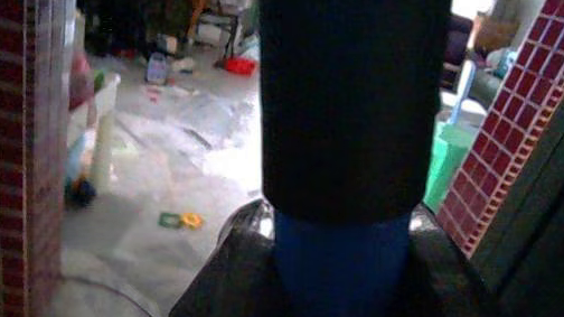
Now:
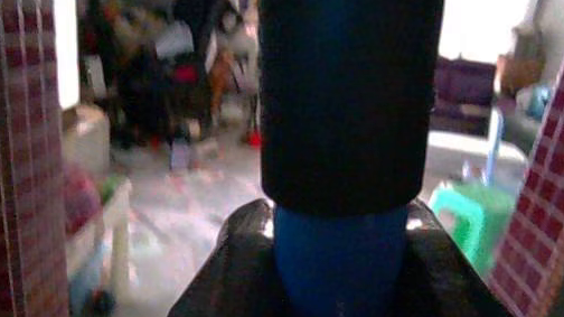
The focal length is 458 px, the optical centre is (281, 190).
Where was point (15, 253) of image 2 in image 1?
[29, 106]
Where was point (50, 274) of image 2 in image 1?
[54, 139]
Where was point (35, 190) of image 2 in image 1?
[49, 50]
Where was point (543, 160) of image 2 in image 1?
[512, 83]
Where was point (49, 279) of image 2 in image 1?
[52, 143]
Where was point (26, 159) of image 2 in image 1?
[45, 15]
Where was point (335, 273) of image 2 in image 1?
on the gripper
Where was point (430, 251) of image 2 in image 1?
on the gripper
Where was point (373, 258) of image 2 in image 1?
on the gripper
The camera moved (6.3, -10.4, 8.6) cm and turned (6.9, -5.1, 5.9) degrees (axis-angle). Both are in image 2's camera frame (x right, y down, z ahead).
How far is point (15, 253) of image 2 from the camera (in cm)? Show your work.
In image 1: (29, 106)
Lens distortion: small
Without the rotation = (29, 106) rotated by (-6.9, 5.1, -5.9) degrees = (78, 187)
Disparity in y = 187 - 253 = -66 px
Pixels from centre = 187 - 190 = -3 px
Depth = (focal length × move down - pixels from centre × move ahead) / disparity = (458 × (-10.4) - (-3) × 8.6) / (-66) = (-4763.2 - (-25.8)) / (-66) = -4737.4 / (-66) = 71.8 cm
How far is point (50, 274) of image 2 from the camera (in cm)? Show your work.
In image 1: (54, 139)
Lens distortion: small
Without the rotation = (54, 139) rotated by (-6.9, 5.1, -5.9) degrees = (102, 216)
Disparity in y = 216 - 274 = -58 px
Pixels from centre = 216 - 190 = 26 px
Depth = (focal length × move down - pixels from centre × move ahead) / disparity = (458 × (-10.4) - 26 × 8.6) / (-58) = (-4763.2 - 223.6) / (-58) = -4986.8 / (-58) = 86.0 cm
